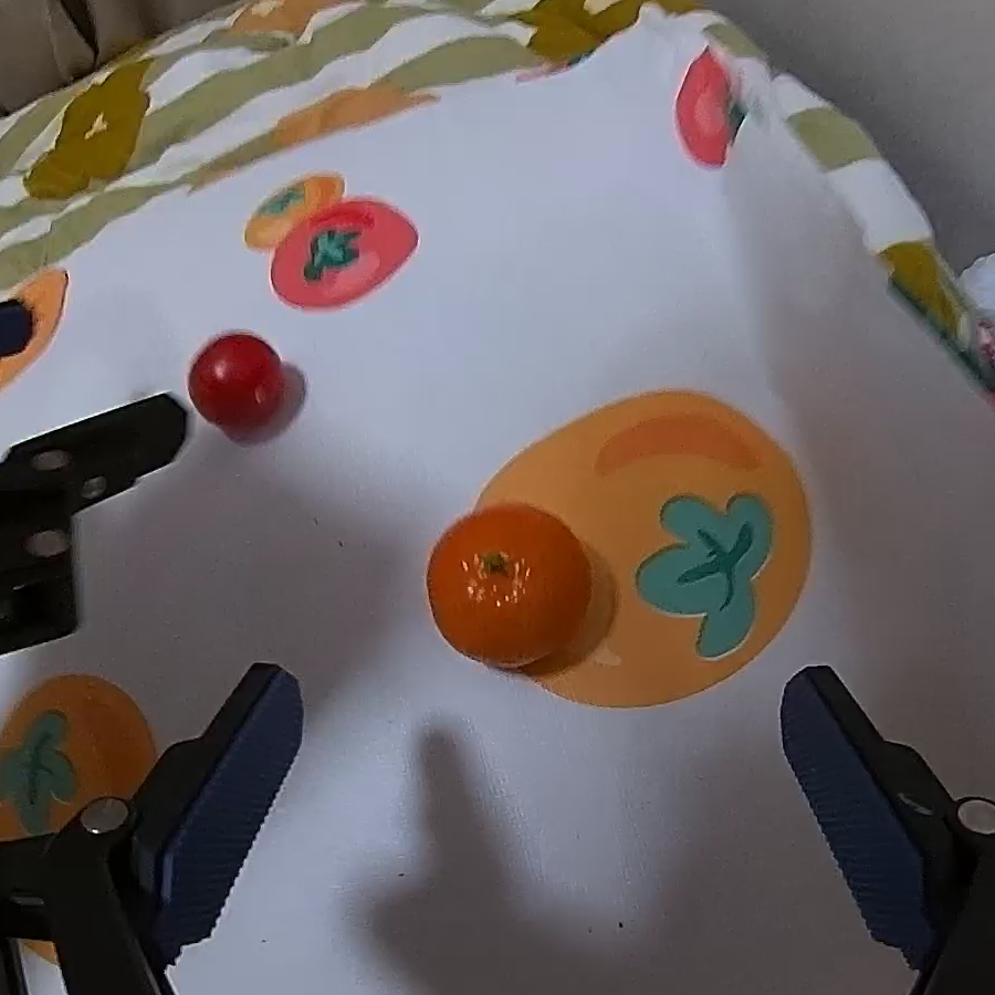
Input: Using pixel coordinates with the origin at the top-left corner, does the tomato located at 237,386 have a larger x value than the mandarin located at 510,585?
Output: No
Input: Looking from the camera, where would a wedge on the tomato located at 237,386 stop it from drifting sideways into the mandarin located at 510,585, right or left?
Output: Right
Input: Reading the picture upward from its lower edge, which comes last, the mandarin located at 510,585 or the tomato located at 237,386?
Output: The tomato
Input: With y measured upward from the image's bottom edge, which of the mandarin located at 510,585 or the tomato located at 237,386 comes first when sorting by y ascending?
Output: The mandarin
